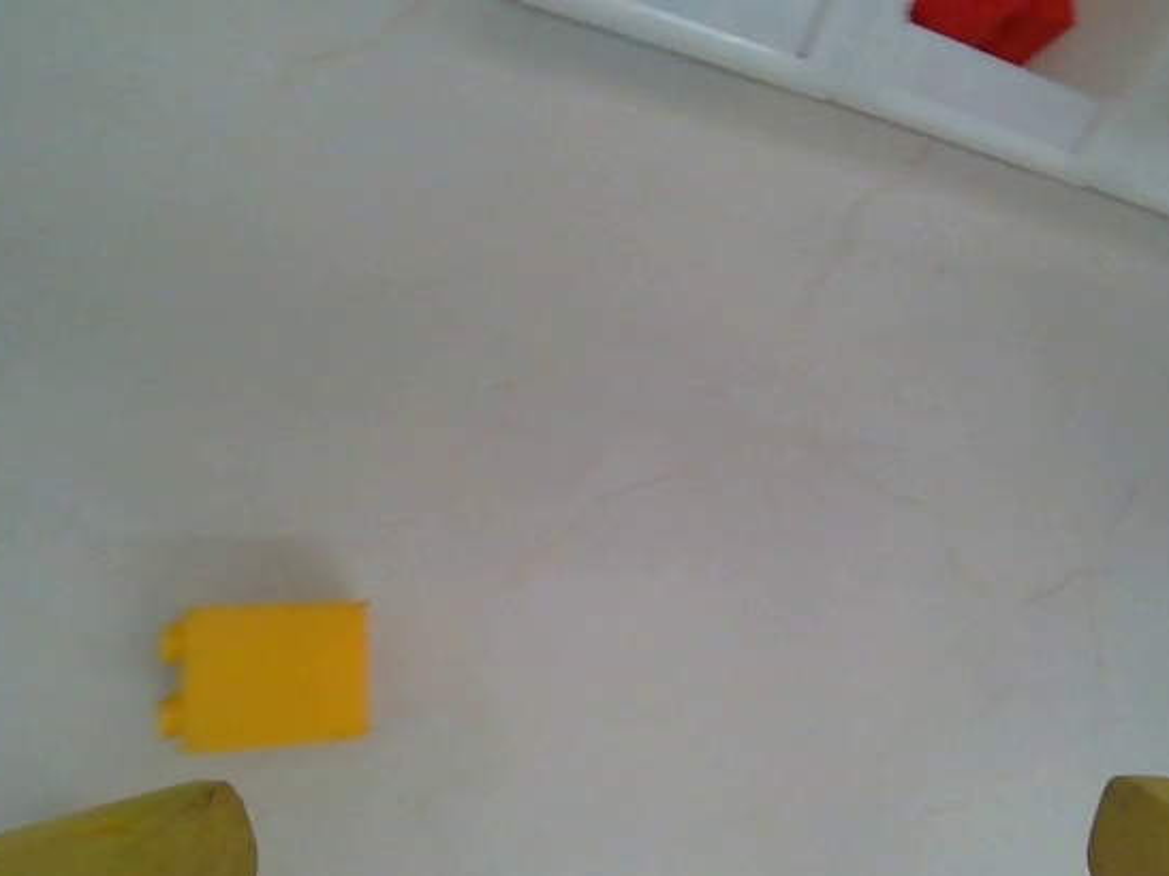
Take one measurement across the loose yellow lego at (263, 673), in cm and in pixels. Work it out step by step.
Physical size ~ 3.1 cm
Opposite edges: (261, 606), (266, 749)
Apparent size = sqrt((266 - 261)**2 + (749 - 606)**2) = 143 px
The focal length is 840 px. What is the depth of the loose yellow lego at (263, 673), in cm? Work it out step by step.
Distance from the camera = focal length * physical size / apparent size = 840 * 3.1 / 143 = 18.2 cm
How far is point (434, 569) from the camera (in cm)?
23.2
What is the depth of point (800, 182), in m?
0.30
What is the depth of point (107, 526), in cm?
20.3
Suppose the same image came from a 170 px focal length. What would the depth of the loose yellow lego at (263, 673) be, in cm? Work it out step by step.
Distance from the camera = focal length * physical size / apparent size = 170 * 3.1 / 143 = 3.7 cm
